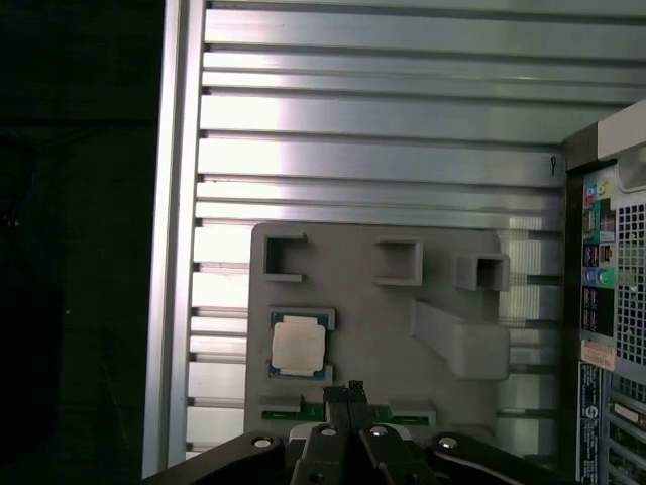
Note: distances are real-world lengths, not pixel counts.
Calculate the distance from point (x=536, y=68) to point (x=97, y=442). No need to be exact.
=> 55 inches
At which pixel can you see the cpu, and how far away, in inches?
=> (x=299, y=343), 13 inches
